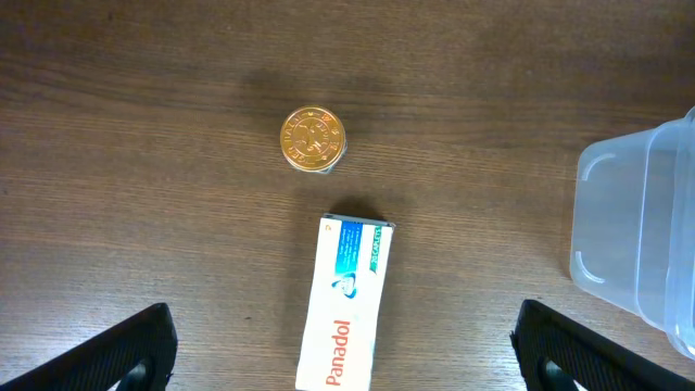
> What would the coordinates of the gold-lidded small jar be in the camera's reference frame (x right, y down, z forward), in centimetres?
(-2.2, -3.8, 21.3)
